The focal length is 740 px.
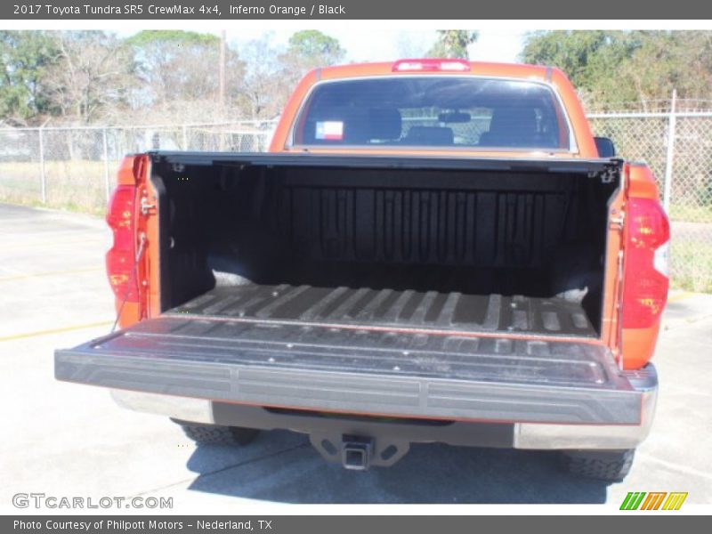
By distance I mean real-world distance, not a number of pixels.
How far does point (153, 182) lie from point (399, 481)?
75.5 inches

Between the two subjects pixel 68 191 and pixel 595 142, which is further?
pixel 68 191

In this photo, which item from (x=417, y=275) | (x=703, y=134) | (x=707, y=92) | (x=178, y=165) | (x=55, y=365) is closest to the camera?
(x=55, y=365)

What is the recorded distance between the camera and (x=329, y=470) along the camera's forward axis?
155 inches

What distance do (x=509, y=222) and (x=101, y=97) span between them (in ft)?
151

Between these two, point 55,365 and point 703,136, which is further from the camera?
point 703,136

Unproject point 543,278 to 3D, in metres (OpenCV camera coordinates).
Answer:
(1.06, 0.06, 4.20)

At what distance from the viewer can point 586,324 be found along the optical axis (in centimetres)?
339

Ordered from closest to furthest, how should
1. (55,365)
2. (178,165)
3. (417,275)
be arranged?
(55,365)
(178,165)
(417,275)

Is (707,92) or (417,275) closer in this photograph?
(417,275)

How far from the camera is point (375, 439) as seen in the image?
2.86 m

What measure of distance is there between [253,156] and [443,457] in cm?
199

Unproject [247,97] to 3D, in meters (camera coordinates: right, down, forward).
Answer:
(-6.73, -10.55, 46.28)

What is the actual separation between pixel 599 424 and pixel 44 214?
16480mm

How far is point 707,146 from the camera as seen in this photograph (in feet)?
37.6

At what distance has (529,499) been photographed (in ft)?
11.9

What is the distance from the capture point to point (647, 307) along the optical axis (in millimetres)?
2971

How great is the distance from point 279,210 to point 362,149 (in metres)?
0.63

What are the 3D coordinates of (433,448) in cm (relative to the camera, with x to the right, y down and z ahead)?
(44, 102, 420)

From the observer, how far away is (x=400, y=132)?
15.4ft

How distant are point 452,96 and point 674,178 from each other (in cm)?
879

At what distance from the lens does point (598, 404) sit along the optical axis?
2486 mm

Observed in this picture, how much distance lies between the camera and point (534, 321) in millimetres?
3510
